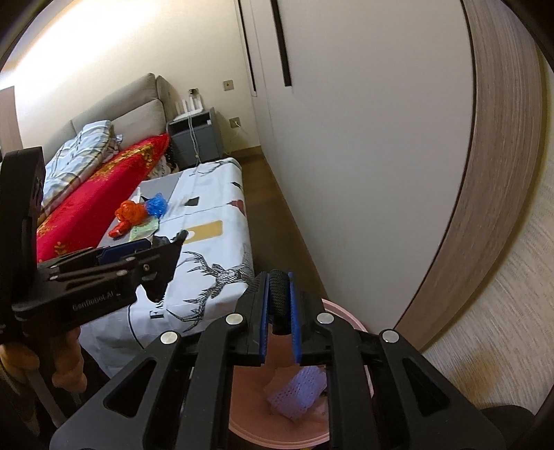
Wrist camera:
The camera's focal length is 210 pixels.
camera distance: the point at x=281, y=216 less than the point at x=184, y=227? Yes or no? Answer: no
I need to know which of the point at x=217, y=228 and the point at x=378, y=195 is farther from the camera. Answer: the point at x=217, y=228
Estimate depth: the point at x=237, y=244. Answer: 16.4in
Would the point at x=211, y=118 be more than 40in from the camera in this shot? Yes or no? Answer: yes
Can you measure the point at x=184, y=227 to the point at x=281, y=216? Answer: 22.8in
